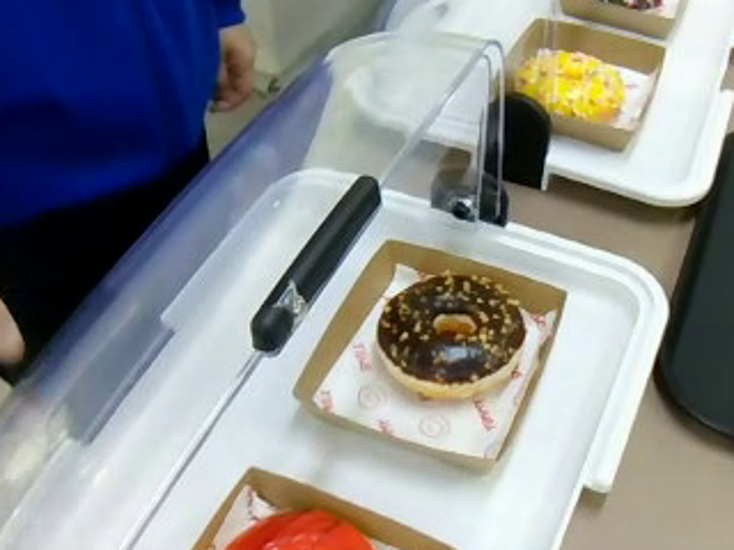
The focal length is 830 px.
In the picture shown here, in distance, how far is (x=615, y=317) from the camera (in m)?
0.545

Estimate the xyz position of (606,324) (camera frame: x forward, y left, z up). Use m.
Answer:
(0.542, -0.161, -0.031)

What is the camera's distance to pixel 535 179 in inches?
25.34

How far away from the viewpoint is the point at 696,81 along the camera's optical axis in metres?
0.747

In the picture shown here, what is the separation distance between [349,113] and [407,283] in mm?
184

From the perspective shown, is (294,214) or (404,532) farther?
(404,532)

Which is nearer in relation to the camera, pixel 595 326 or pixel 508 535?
pixel 508 535

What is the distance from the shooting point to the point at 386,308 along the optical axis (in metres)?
0.532

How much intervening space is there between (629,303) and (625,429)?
0.108m

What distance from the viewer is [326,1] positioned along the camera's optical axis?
5.031ft

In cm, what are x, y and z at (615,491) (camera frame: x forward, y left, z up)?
(46.5, -14.8, -12.7)

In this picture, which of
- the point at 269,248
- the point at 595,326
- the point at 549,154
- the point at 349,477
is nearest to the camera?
the point at 269,248

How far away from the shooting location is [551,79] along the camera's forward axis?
0.689 m

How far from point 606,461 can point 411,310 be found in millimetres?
152

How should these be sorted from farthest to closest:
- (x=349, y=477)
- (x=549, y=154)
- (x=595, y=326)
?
(x=549, y=154) > (x=595, y=326) > (x=349, y=477)

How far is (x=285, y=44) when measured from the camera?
5.138ft

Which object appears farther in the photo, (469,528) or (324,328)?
(324,328)

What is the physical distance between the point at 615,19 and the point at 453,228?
0.365 meters

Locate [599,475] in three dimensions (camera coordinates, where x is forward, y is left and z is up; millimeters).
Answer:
(447, -132, -112)

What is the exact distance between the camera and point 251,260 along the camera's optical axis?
342 mm

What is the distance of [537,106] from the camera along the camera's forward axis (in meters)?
0.612

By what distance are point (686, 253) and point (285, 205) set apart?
357mm

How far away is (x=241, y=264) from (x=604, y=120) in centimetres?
44.6
